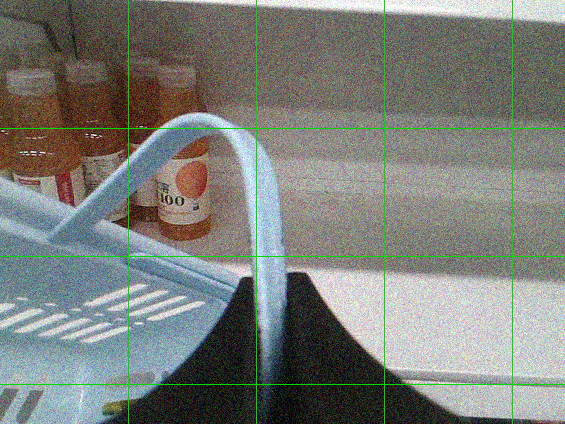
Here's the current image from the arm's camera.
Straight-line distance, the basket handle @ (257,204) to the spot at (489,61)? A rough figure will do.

About 23 inches apart.

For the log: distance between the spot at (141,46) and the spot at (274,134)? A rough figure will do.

Somewhere around 9 inches.

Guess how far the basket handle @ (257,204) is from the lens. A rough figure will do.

Its depth is about 4 inches.

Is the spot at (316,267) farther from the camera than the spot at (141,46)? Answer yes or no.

no

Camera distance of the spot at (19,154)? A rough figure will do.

That's 17 inches.

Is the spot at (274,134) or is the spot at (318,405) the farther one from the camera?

The spot at (274,134), I'd say.

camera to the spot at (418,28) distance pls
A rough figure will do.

Its depth is about 23 inches.

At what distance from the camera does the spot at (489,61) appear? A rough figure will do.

Roughly 23 inches from the viewpoint.

